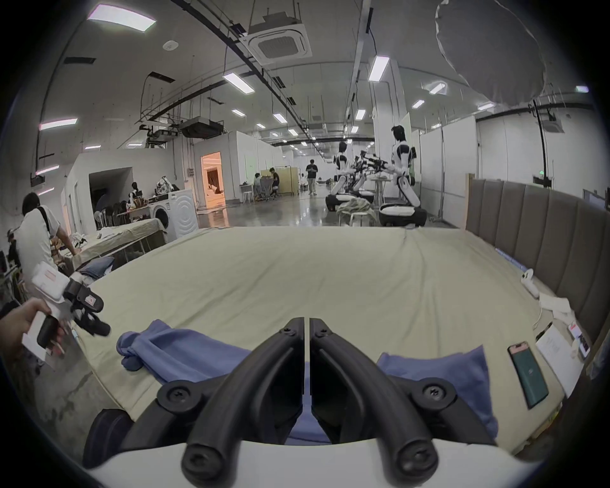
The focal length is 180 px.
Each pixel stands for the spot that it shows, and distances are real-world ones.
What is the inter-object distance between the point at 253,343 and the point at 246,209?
18.383 feet

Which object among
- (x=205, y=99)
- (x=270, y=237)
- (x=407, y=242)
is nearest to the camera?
(x=407, y=242)

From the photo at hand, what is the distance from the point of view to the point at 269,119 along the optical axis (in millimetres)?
7090

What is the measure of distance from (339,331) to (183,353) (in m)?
0.322

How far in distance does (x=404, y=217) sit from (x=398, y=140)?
1.142 metres

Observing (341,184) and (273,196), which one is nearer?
(341,184)

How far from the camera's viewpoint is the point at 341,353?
0.236ft

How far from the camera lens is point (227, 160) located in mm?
6707

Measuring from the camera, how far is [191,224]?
2668 millimetres

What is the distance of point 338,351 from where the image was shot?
0.074 m

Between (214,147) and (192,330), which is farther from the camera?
(214,147)

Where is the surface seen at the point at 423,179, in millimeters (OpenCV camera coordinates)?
(2733, -1506, 3444)

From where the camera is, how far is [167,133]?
4916mm

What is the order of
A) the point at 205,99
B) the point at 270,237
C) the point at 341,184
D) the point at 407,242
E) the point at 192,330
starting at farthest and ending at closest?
1. the point at 205,99
2. the point at 341,184
3. the point at 270,237
4. the point at 407,242
5. the point at 192,330

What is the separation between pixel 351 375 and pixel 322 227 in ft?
3.425

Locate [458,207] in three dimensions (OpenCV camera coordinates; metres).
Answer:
(2.507, -0.594, 2.210)

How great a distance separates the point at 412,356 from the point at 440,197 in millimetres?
3652

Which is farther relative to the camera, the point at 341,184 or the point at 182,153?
the point at 182,153

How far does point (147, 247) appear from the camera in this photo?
1.655 meters

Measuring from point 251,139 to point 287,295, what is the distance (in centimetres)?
876.2

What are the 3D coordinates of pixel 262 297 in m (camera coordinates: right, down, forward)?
(-0.111, 0.140, 0.454)

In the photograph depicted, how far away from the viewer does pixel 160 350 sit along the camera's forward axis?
25.3 cm

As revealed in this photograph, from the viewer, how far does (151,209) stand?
2210 millimetres
